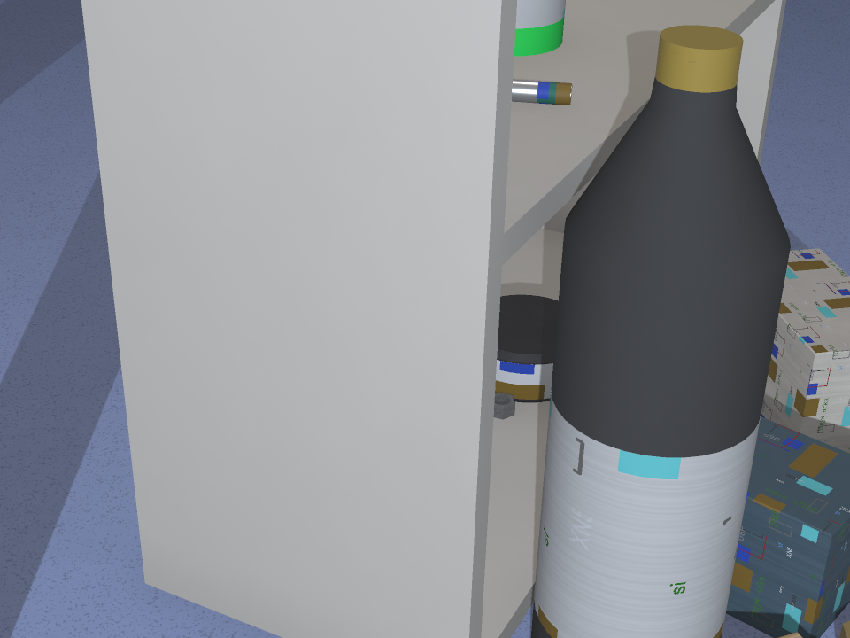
[INFO] range the nut @ [504, 406] to the bottle @ [660, 361]: 298 mm
[INFO] foreground pick, the nut @ [504, 406] vs the bottle @ [660, 361]: the bottle
[INFO] depth order the surface at [217, 567] vs the surface at [19, 21] - farther: the surface at [19, 21]
[INFO] camera range to the surface at [826, 311]: 779 mm
[INFO] the surface at [366, 310] camera distance: 522 mm
